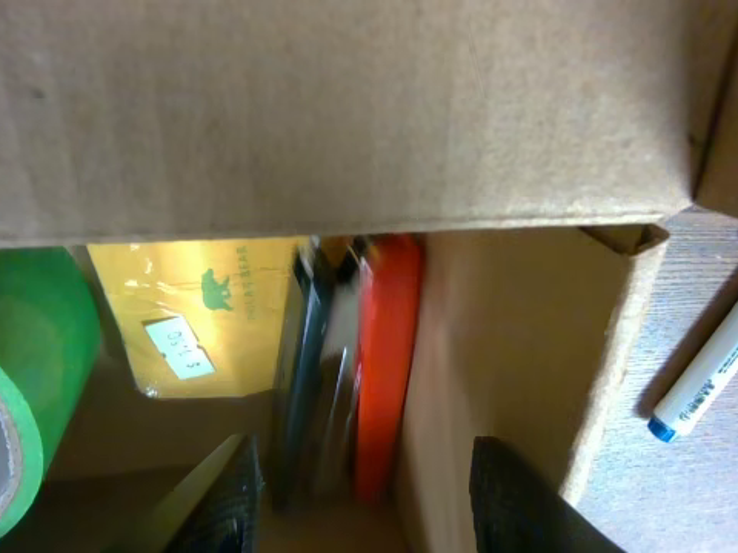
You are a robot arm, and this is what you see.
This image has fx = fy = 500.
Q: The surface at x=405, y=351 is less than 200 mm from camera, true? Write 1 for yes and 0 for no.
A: 1
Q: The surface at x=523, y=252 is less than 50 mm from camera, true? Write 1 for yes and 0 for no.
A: 0
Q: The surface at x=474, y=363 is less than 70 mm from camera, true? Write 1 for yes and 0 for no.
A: 0
